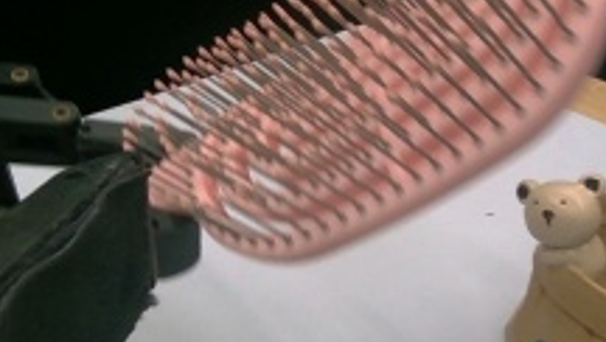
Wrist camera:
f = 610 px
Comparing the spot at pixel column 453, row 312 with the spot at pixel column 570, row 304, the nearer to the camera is the spot at pixel column 570, row 304.
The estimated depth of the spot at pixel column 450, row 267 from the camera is 0.330 m.
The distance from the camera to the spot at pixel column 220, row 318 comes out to 0.319 m.
